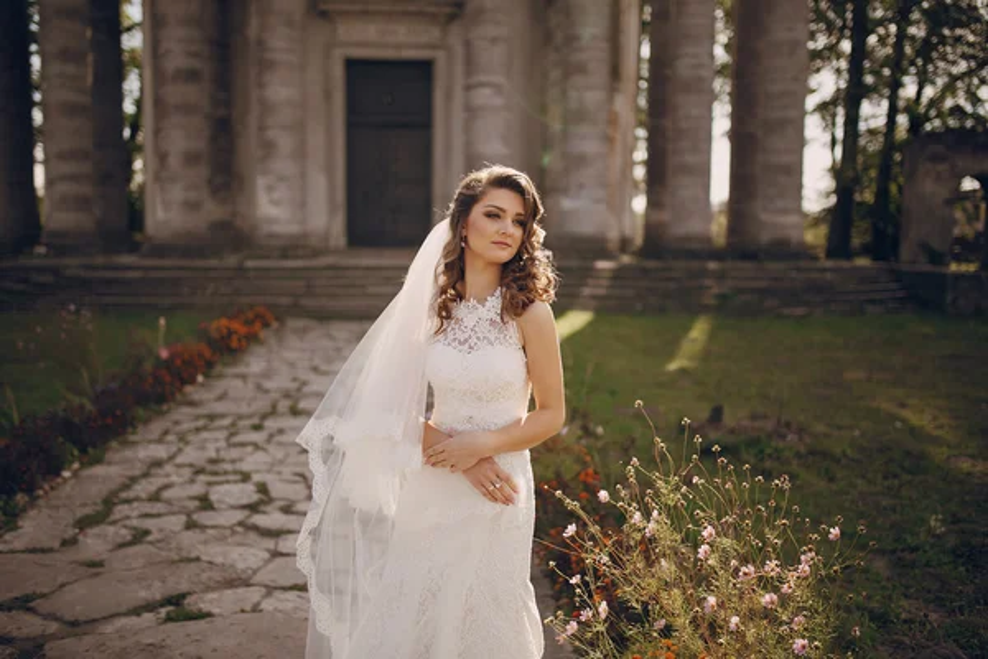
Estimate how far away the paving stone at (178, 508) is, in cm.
543.8
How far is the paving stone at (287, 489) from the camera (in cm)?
582.0
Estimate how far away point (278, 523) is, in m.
5.23
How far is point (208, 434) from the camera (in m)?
7.04
